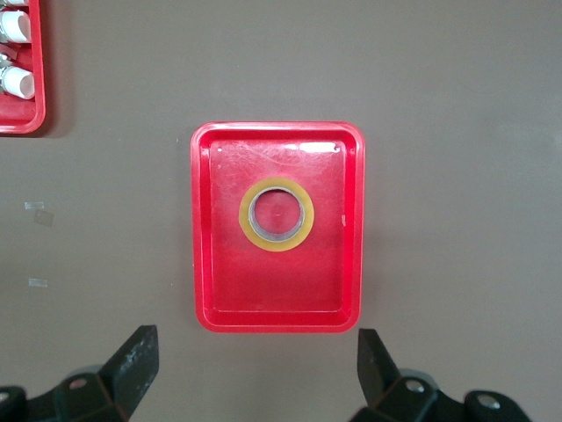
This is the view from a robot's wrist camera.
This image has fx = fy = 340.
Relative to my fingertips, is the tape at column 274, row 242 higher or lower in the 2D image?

higher

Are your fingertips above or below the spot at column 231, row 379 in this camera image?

above

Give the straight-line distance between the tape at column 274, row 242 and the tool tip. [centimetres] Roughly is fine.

35

